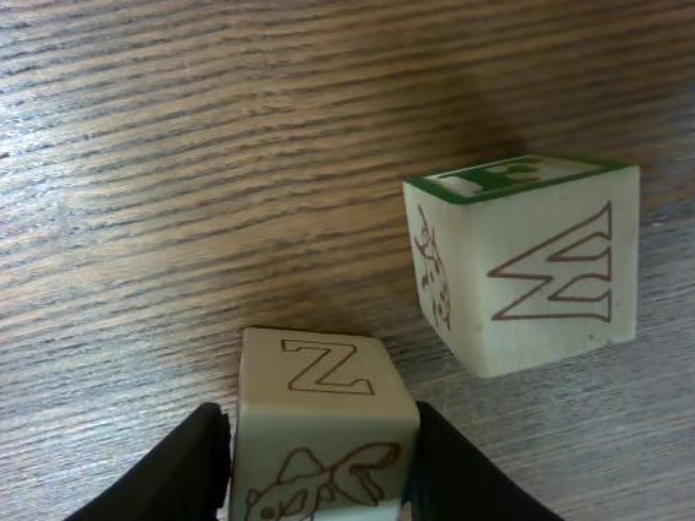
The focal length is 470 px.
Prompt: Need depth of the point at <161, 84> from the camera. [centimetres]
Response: roughly 8.4 centimetres

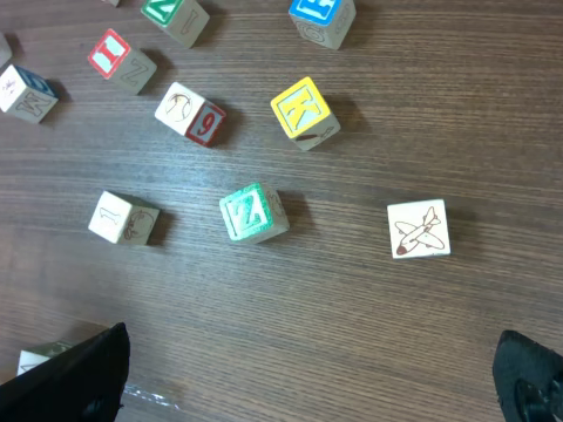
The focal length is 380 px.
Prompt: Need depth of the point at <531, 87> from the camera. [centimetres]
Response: roughly 21.2 centimetres

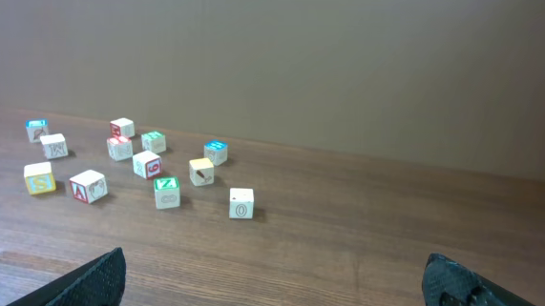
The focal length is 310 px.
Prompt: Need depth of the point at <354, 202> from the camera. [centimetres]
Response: roughly 46.7 centimetres

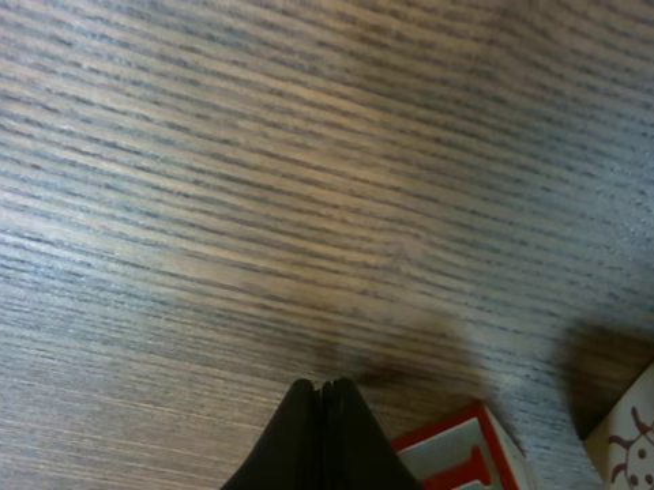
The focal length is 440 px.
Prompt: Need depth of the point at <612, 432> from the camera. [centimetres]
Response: roughly 10.6 centimetres

